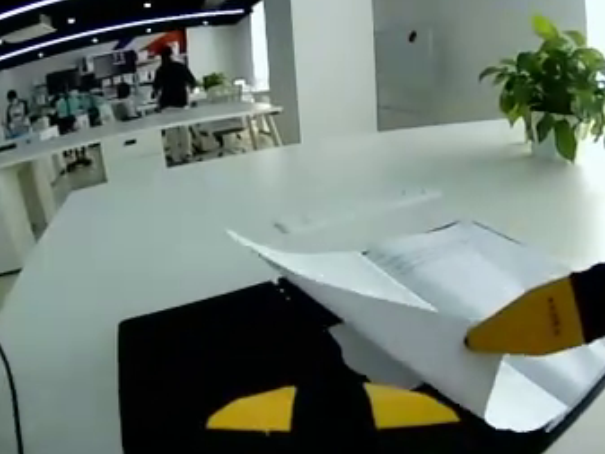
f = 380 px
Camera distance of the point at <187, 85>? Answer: Roughly 429.6 cm.
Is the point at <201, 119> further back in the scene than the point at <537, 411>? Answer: yes
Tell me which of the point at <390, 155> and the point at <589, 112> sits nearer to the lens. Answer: Closer: the point at <589, 112>
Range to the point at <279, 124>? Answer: It's roughly 320.6 cm from the lens.
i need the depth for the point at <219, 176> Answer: That's 89.0 cm.
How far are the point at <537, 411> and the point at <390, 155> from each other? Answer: Roughly 80.2 cm.
